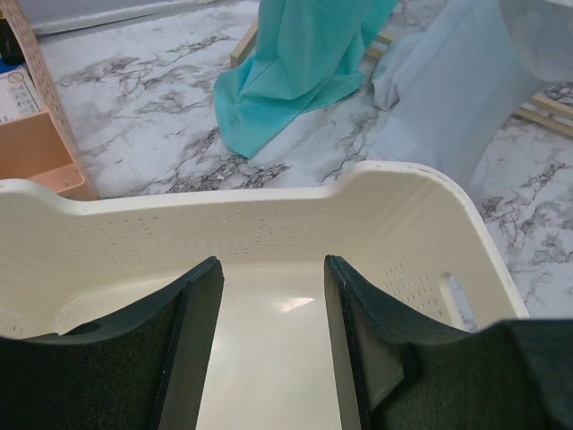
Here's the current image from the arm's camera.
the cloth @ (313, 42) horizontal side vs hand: Right.
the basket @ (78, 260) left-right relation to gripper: Left.
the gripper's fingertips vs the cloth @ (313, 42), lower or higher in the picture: Lower.
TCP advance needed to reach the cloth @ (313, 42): 35 centimetres.
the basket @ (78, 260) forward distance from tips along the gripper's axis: 8 centimetres.
